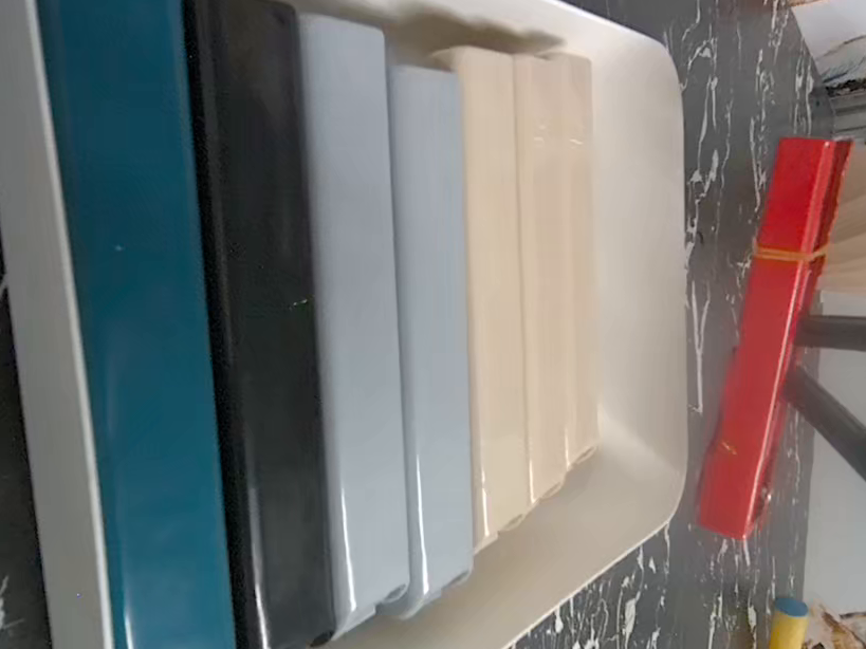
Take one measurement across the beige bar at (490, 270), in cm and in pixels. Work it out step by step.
Physical size ≈ 13.1 cm
Edges: (472, 47), (512, 523)
Size in pixels = √((512 − 472)² + (523 − 47)²) = 478 px
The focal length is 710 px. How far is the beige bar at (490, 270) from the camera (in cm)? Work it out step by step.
Depth = focal length × physical size / size in pixels = 710 × 13.1 / 478 = 19.5 cm
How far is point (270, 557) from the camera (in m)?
0.15
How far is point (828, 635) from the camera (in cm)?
68.9
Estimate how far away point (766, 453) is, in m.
0.27
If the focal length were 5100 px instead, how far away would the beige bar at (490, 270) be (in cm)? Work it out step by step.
Depth = focal length × physical size / size in pixels = 5100 × 13.1 / 478 = 139.8 cm
